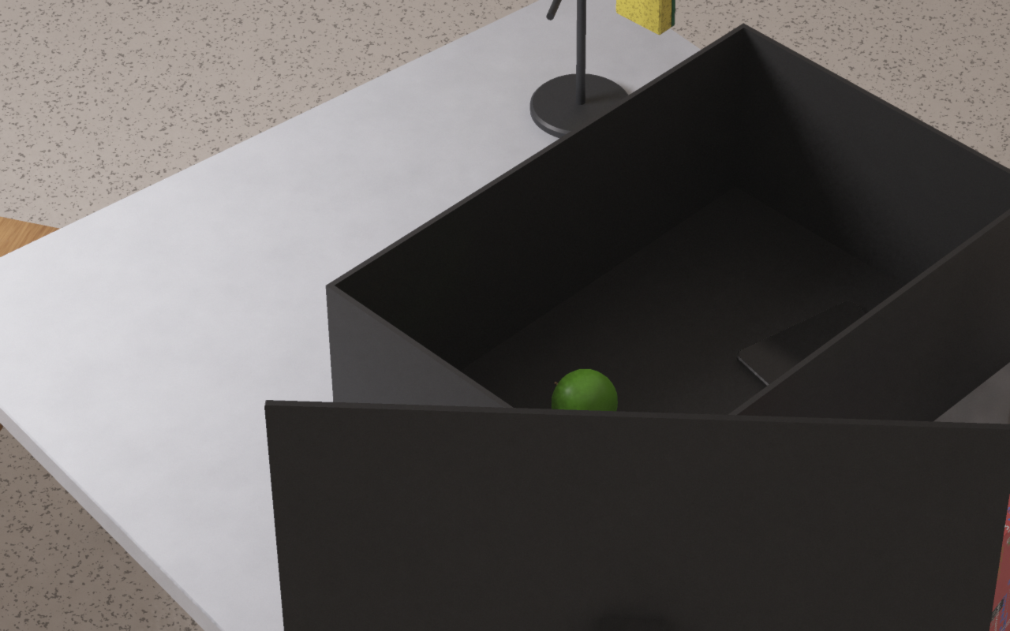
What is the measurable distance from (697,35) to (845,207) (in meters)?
1.436

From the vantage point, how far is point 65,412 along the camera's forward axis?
2.975 metres

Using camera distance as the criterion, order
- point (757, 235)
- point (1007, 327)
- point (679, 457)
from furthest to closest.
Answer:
point (757, 235), point (1007, 327), point (679, 457)

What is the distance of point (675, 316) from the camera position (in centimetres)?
307.4

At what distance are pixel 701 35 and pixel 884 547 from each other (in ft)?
7.510

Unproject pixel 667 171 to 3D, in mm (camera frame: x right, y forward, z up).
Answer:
(175, 3120, 154)

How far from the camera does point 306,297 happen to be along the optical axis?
10.192ft

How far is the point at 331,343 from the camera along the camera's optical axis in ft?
9.290

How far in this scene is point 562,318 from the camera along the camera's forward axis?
3.073 m

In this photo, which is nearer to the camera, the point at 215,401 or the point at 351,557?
the point at 351,557

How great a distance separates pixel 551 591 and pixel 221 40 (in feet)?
7.538

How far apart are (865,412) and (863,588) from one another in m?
0.513

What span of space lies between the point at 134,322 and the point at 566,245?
46.5 centimetres

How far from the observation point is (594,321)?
3069mm

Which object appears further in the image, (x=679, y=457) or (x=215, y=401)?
(x=215, y=401)

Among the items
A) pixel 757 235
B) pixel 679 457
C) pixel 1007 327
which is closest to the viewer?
pixel 679 457

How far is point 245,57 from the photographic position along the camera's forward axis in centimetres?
447.9

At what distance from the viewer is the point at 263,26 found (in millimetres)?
4541

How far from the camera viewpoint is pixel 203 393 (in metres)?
2.996

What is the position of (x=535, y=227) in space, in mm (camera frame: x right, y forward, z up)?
(31, 2987, 90)

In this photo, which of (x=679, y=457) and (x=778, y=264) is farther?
(x=778, y=264)

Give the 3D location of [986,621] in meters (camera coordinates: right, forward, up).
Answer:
(0.390, 2.356, -0.248)

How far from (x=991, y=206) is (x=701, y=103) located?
0.344 metres
